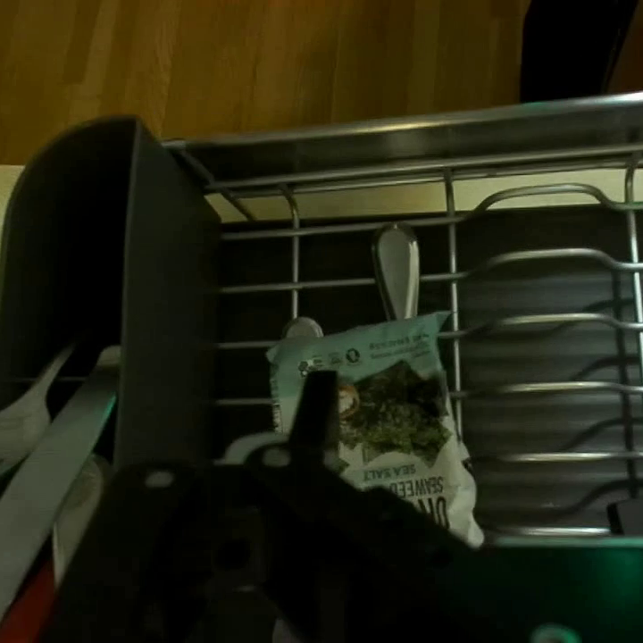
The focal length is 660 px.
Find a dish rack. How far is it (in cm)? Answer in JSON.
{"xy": [618, 293], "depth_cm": 33.9}
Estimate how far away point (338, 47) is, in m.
1.477
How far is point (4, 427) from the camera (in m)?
0.236
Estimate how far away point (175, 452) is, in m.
0.287
